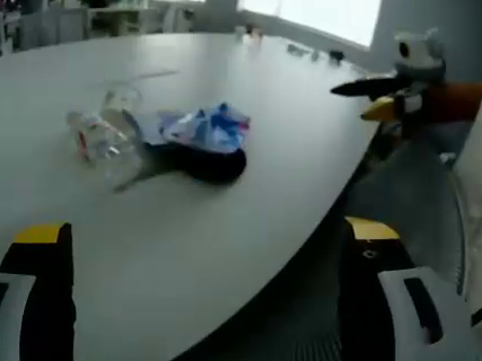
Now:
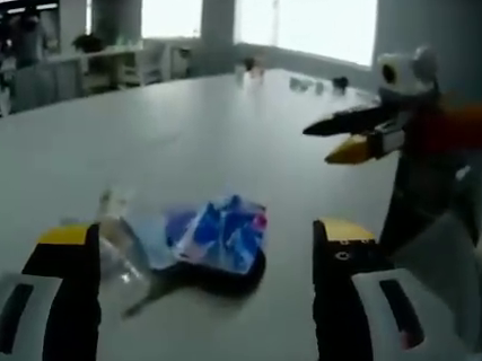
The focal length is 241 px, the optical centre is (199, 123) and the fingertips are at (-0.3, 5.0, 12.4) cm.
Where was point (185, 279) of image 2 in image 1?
[173, 163]
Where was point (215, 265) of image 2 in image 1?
[201, 146]
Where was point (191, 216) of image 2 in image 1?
[182, 116]
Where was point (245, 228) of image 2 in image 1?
[230, 129]
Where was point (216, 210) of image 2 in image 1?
[205, 113]
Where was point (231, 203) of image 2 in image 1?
[220, 108]
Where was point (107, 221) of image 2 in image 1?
[110, 111]
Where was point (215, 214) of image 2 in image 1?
[204, 116]
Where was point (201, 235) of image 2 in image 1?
[191, 125]
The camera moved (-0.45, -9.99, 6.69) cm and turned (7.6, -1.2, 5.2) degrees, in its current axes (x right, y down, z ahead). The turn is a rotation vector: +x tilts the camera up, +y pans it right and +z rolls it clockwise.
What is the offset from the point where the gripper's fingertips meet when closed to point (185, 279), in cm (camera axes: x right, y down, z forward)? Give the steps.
Same point in image 1: (173, 163)
Lens distortion: too large to triangulate
Depth by eye ≈ 28.0 cm
Right of the camera ≈ -1.9 cm
Down from the camera ≈ 21.3 cm
From the fingertips = (right, down, depth) − fingertips = (-1.9, 21.3, 28.0) − (-0.3, 5.0, 12.4) = (-1.6, 16.3, 15.6) cm
Between the fingers? no
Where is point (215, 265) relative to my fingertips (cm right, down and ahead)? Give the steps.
Same point in image 1: (201, 146)
Lens distortion: too large to triangulate
Depth by eye ≈ 25.2 cm
Right of the camera ≈ 2.0 cm
Down from the camera ≈ 16.9 cm
From the fingertips = (right, down, depth) − fingertips = (2.0, 16.9, 25.2) − (-0.3, 5.0, 12.4) = (2.3, 11.9, 12.8) cm
Between the fingers? no
